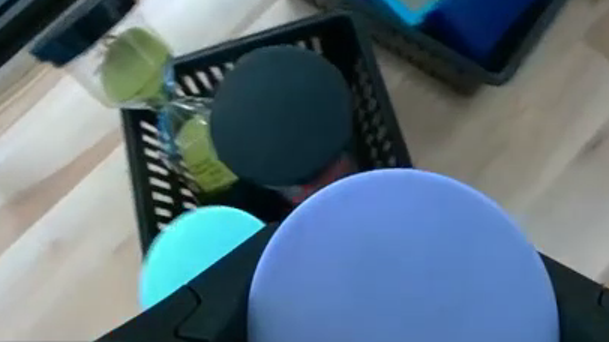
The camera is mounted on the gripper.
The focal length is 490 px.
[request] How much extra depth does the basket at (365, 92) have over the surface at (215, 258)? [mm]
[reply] roughly 71 millimeters
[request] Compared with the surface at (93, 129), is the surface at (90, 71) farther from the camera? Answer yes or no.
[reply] no
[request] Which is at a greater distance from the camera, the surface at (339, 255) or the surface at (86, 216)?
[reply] the surface at (86, 216)
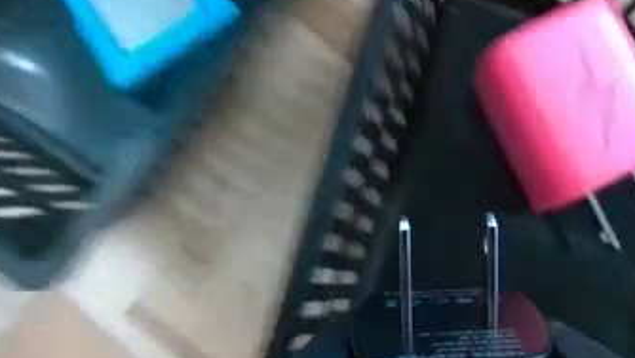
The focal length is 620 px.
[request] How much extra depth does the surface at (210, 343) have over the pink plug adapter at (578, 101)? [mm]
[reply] roughly 38 millimeters
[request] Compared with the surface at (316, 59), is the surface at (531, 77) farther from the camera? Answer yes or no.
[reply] no
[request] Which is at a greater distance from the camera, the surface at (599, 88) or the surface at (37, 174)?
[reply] the surface at (37, 174)
